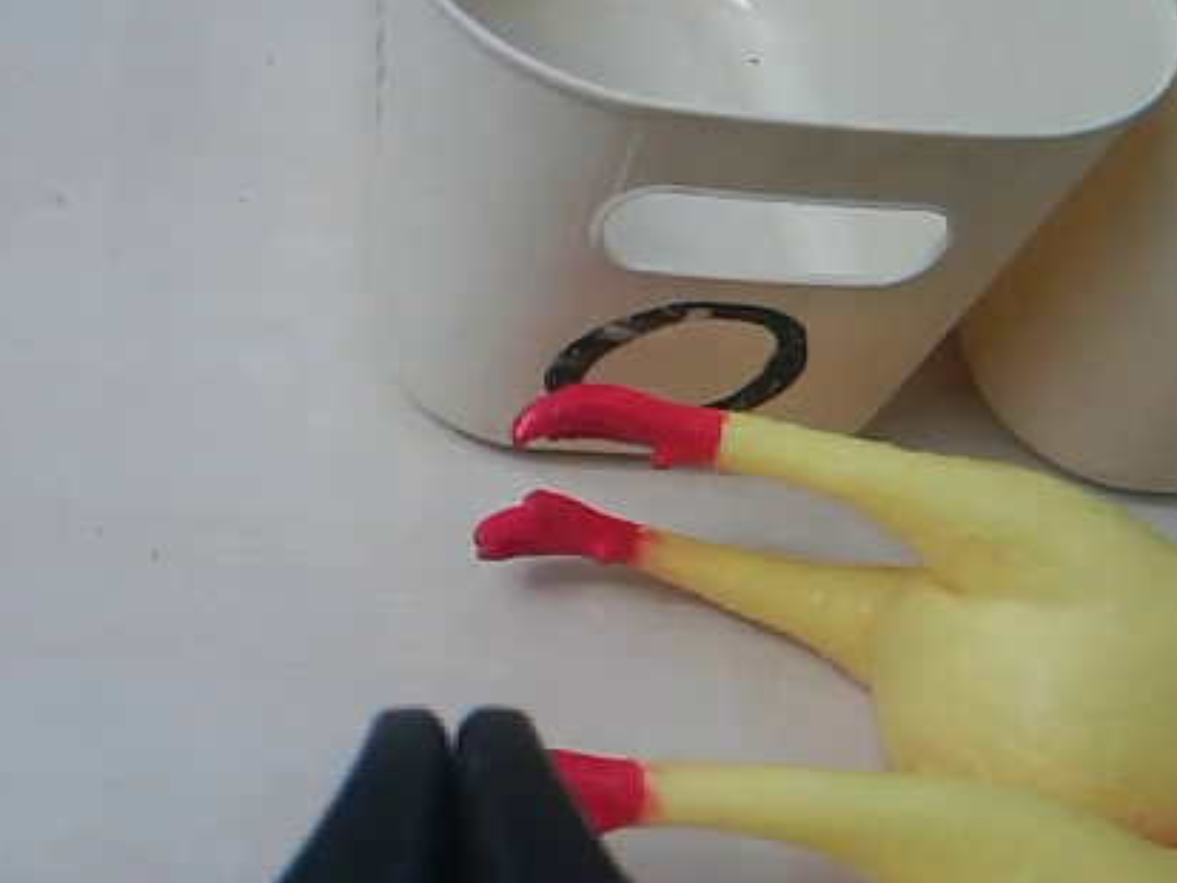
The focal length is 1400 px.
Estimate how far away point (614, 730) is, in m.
0.355
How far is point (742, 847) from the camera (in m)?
0.343
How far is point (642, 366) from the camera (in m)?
0.356
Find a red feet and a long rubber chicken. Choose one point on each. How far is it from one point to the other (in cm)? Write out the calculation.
Red feet: pixel (682, 434), depth ≈ 31.5 cm
Long rubber chicken: pixel (1061, 653), depth ≈ 29.2 cm
Difference across the image ≈ 8.7 cm
Depth difference = 31.5 - 29.2 = 2.3 cm
Total distance = √(difference across the image² + depth difference²) = √(8.7² + 2.3²) = 9.0 cm
